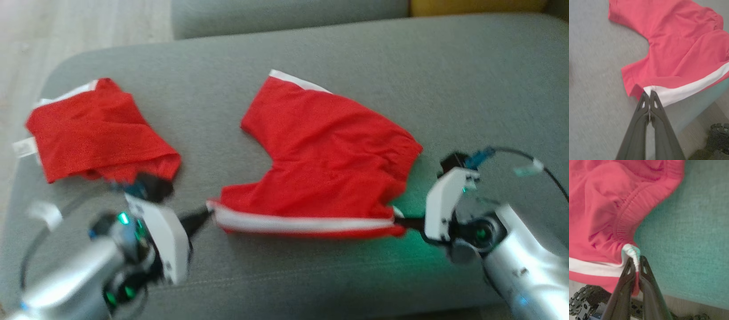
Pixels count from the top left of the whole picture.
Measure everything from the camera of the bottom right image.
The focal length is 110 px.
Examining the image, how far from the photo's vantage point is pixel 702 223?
0.342 ft

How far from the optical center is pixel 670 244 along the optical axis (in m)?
0.118

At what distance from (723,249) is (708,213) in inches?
1.30

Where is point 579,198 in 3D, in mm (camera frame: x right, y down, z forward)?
(-88, -53, 134)

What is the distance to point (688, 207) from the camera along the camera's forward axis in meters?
0.108

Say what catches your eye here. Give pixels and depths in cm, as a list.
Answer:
- garment [579,215]: 14.2 cm

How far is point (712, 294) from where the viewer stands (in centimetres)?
11.5

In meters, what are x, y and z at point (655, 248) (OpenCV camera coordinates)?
(0.007, 0.009, 0.125)

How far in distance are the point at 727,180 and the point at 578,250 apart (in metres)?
0.163

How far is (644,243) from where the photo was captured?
0.420ft

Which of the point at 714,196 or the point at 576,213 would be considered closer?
the point at 714,196

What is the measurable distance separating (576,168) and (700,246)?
6.99 inches

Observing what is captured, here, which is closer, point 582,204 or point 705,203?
point 705,203

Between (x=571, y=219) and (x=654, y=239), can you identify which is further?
(x=571, y=219)

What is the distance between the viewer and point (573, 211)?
142 mm

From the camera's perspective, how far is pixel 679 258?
119mm

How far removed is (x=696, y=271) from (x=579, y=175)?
0.180 metres

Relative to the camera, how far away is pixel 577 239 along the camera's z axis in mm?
140
